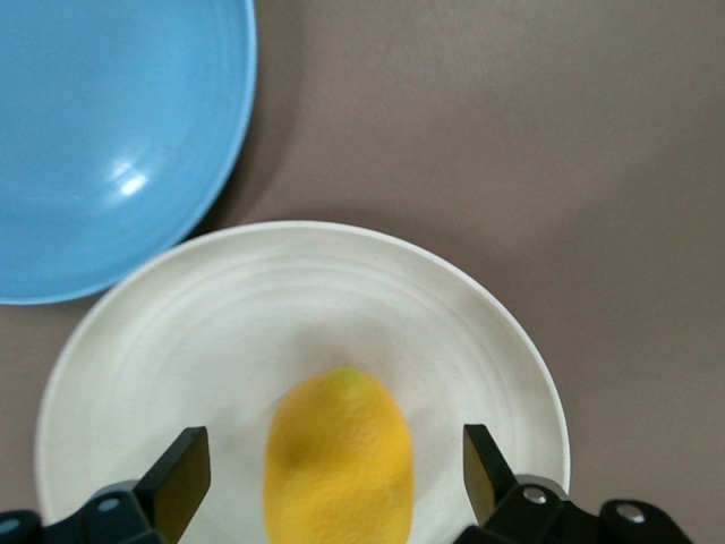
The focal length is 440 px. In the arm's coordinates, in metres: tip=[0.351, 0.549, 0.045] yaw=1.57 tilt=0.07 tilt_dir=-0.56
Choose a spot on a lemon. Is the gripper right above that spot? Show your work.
Lemon: at (334, 473)
Going straight down, the gripper lands at: (336, 433)
Gap right in the image ≈ 0.001 m
Gap up in the image ≈ -0.008 m
Image right, in the arm's axes = (cos(yaw), sin(yaw)) = (cos(1.57), sin(1.57)) = (0.001, 1.000)
Image up, in the arm's axes = (-sin(yaw), cos(yaw)) = (-1.000, 0.001)
Move = gap right · image right + gap up · image up = 0.001 · (0.001, 1.000) + (-0.008) · (-1.000, 0.001) = (0.008, 0.001) m
Goal = tip + move = (0.351, 0.549) + (0.008, 0.001) = (0.359, 0.550) m
Length of the move = √(0.008² + 0.001²) = 0.008 m
Lined up (within 0.02 m)? 0.008 < 0.02, so yes
